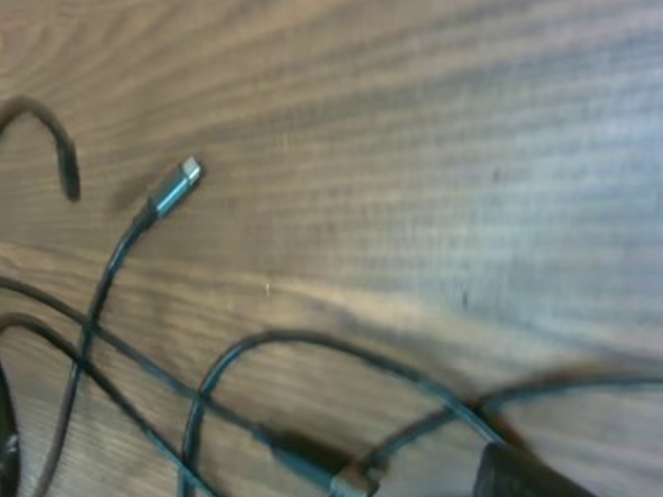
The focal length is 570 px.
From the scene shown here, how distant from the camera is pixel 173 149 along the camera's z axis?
24.9cm

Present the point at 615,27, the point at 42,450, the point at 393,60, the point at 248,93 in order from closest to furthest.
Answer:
the point at 615,27 < the point at 393,60 < the point at 248,93 < the point at 42,450

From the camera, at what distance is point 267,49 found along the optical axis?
23.3 centimetres

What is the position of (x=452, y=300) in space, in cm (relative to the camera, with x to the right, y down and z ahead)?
(3.9, 1.7, 19.6)

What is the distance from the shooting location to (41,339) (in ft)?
0.91

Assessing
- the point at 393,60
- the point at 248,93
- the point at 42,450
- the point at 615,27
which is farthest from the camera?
the point at 42,450

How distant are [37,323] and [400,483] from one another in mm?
199

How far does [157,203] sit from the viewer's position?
25.0 centimetres

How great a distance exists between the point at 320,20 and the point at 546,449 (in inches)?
6.72

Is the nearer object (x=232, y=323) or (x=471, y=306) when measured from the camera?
(x=471, y=306)

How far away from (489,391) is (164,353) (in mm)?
134

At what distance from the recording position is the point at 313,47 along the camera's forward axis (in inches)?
8.83

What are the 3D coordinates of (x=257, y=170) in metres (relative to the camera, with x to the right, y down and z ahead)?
(-0.031, -0.032, 0.231)

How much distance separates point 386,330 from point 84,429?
16.1 cm

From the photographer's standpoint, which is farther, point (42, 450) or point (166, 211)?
point (42, 450)

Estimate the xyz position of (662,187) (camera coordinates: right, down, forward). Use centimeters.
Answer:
(9.2, -1.7, 17.6)

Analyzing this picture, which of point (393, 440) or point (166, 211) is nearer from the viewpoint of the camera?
point (393, 440)

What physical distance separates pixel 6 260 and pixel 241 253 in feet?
0.52

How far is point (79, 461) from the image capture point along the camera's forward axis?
259 mm

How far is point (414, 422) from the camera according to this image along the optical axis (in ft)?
0.65

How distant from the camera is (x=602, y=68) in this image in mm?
184

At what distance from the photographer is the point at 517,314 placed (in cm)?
18.8

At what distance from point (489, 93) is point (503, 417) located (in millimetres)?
105
